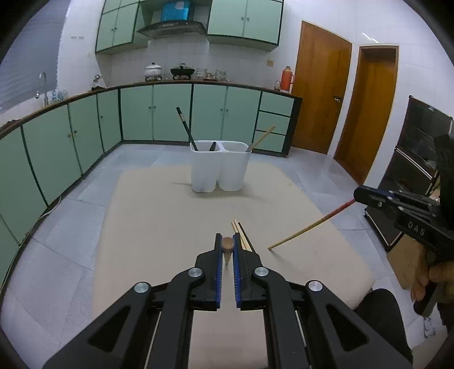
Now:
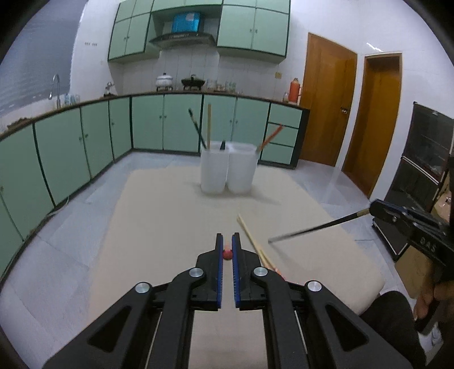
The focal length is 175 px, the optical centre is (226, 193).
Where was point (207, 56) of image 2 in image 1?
[197, 44]
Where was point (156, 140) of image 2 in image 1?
[146, 131]
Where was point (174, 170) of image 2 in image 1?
[164, 168]
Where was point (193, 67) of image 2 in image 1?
[182, 56]
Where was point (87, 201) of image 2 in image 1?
[79, 198]
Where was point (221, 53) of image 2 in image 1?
[211, 41]
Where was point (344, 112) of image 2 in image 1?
[337, 101]
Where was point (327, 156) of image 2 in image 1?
[319, 144]
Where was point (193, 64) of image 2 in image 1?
[182, 53]
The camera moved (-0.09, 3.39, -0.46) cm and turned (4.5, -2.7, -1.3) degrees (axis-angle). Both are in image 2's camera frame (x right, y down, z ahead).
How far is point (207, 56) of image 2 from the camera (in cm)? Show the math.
Match in image 1: (197, 44)
Lens distortion: too large to triangulate
Estimated depth ≈ 183.6 cm
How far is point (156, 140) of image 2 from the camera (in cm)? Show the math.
Match in image 1: (146, 131)
Lens distortion: too large to triangulate
Estimated depth ≈ 200.0 cm
